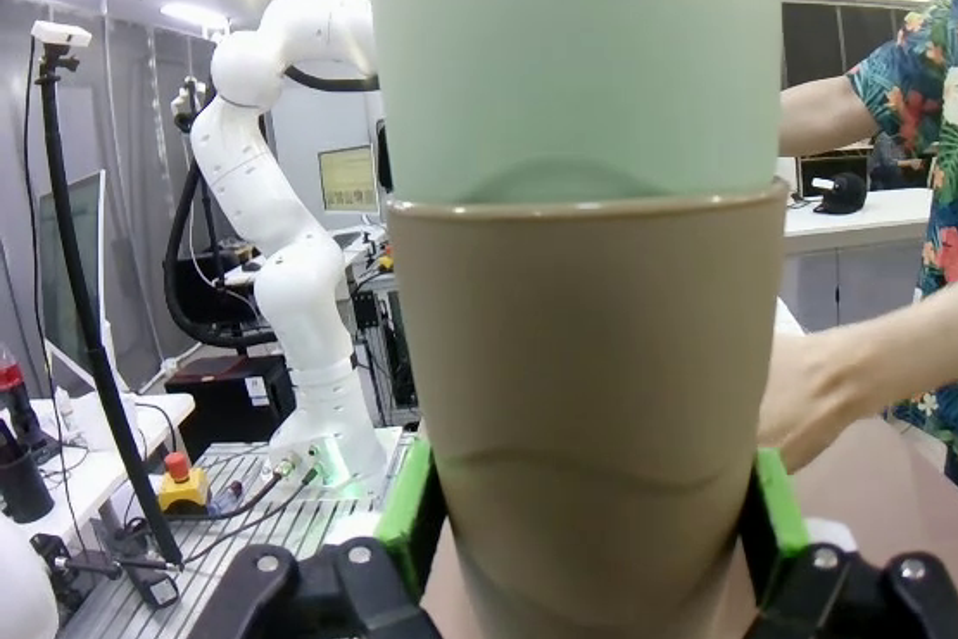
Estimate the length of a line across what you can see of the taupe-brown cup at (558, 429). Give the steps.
Actual span: about 6.1 cm
Endpoints: (431, 437), (756, 417)
Span in the image = sqrt((756 - 431)^2 + (437 - 417)^2) = 326 px
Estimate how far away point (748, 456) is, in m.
0.11
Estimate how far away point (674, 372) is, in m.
0.09
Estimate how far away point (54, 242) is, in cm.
91.2
